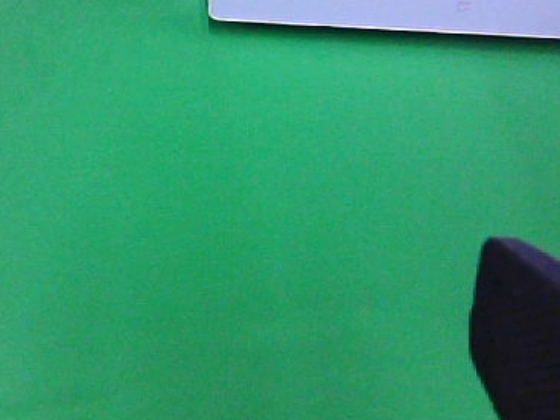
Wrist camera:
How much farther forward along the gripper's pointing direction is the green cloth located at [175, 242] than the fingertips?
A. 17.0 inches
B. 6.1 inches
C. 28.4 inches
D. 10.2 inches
D
